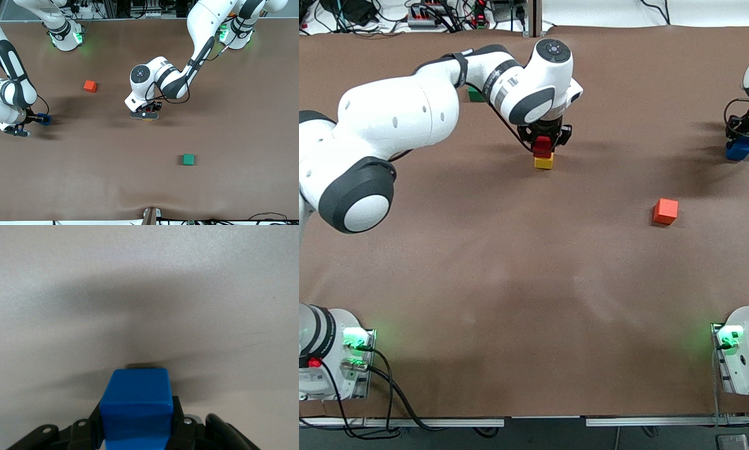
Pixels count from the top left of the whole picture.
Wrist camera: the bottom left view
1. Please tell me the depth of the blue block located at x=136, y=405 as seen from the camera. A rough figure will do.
~0.12 m.
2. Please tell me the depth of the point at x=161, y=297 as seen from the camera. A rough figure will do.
~0.15 m.
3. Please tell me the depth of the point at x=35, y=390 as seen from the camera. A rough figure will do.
~0.19 m.
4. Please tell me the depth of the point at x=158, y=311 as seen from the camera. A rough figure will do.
~0.15 m.
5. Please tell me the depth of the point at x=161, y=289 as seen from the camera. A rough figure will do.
~0.14 m.
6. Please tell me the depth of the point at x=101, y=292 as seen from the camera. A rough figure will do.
~0.15 m.
